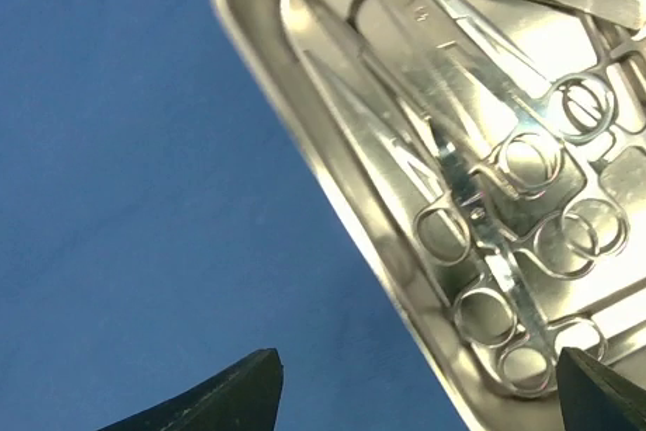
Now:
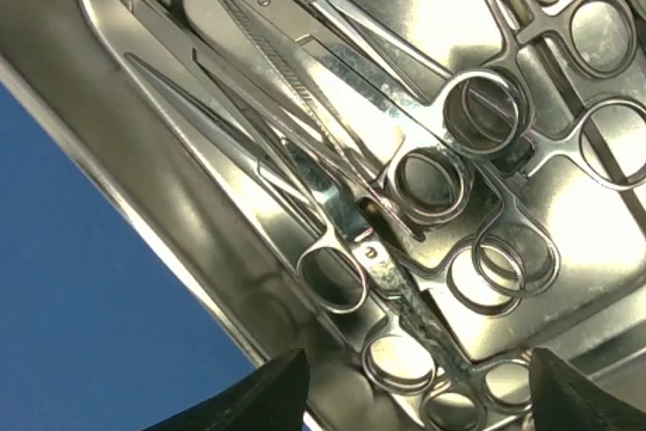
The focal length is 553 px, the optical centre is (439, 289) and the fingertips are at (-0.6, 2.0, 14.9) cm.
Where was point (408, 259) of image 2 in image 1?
[504, 226]
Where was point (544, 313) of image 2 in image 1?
[612, 280]
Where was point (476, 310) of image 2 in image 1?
[556, 274]
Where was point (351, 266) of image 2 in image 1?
[458, 226]
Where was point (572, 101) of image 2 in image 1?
out of view
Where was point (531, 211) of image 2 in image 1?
[609, 190]
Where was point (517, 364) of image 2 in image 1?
[587, 324]
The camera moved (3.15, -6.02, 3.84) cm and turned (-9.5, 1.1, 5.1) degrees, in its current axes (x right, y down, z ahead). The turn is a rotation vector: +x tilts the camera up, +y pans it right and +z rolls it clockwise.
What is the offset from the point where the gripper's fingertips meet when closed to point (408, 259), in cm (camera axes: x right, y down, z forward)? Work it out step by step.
In image 1: (504, 226)
Lens distortion: small
Without the rotation = (504, 226) rotated by (9.5, -1.1, -5.1) degrees = (485, 125)
Disparity in y = 125 - 259 = -134 px
Pixels from centre = 125 - 289 = -164 px
Depth = (focal length * move down - pixels from centre * move ahead) / disparity = (553 * (-6.02) - (-164) * 3.84) / (-134) = (-3329.06 - (-629.76)) / (-134) = -2699.3 / (-134) = 20.1 cm
Right of the camera = (x - centre x) * depth / focal length = (408 - 439) * 20.1 / 553 = -1.1 cm
Down from the camera = (y - centre y) * depth / focal length = (259 - 289) * 20.1 / 553 = -1.1 cm
From the fingertips = (right, down, depth) - fingertips = (-1.1, -1.1, 20.1) - (-0.6, 2.0, 14.9) = (-0.5, -3.1, 5.2) cm
Between the fingers? no
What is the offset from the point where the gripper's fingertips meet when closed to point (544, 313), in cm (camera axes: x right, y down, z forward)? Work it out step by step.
In image 1: (612, 280)
Lens distortion: small
Without the rotation = (612, 280) rotated by (9.5, -1.1, -5.1) degrees = (598, 172)
Disparity in y = 172 - 313 = -141 px
Pixels from centre = 172 - 289 = -117 px
Depth = (focal length * move down - pixels from centre * move ahead) / disparity = (553 * (-6.02) - (-117) * 3.84) / (-141) = (-3329.06 - (-449.28)) / (-141) = -2879.78 / (-141) = 20.4 cm
Right of the camera = (x - centre x) * depth / focal length = (544 - 439) * 20.4 / 553 = 3.9 cm
Down from the camera = (y - centre y) * depth / focal length = (313 - 289) * 20.4 / 553 = 0.9 cm
From the fingertips = (right, down, depth) - fingertips = (3.9, 0.9, 20.4) - (-0.6, 2.0, 14.9) = (4.5, -1.1, 5.5) cm
Between the fingers? no
